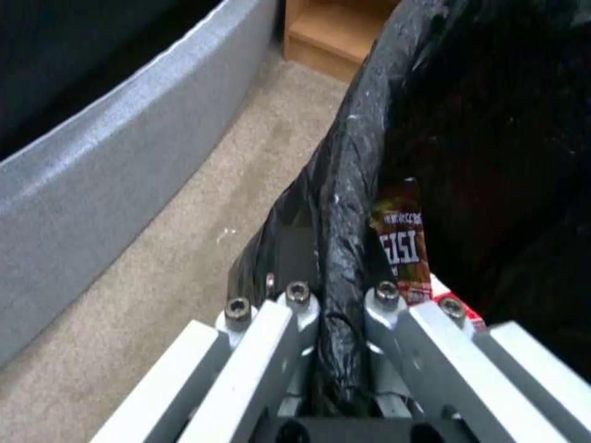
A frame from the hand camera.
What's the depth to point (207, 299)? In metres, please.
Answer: 0.472 metres
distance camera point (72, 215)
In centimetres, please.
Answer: 38.6 centimetres
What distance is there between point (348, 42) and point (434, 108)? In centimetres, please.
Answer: 65.3 centimetres
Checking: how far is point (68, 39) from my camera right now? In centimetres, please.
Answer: 34.1 centimetres
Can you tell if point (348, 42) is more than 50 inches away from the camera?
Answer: No
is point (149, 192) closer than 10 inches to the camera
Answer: No
